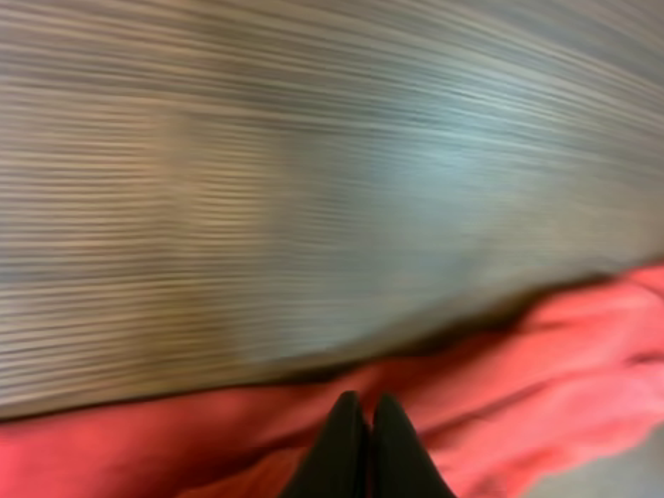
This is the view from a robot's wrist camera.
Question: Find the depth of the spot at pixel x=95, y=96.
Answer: 11.9cm

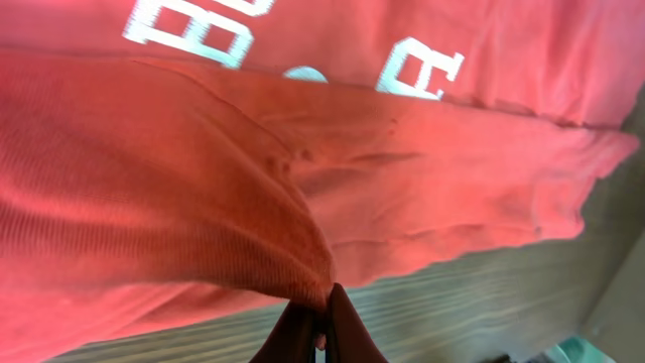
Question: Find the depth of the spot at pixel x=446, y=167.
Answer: 22.6cm

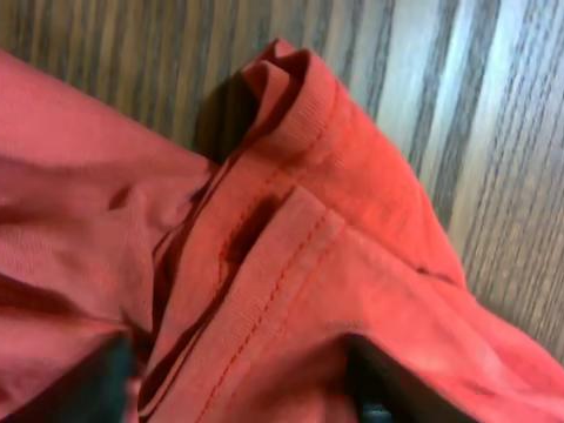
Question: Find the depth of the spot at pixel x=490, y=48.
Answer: 11.8cm

